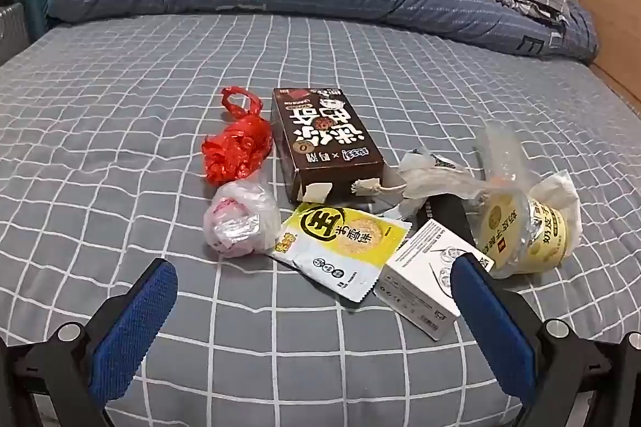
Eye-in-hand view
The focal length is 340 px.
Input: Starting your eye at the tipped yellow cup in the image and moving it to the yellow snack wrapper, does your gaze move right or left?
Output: left
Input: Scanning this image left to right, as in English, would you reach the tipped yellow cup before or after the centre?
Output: after
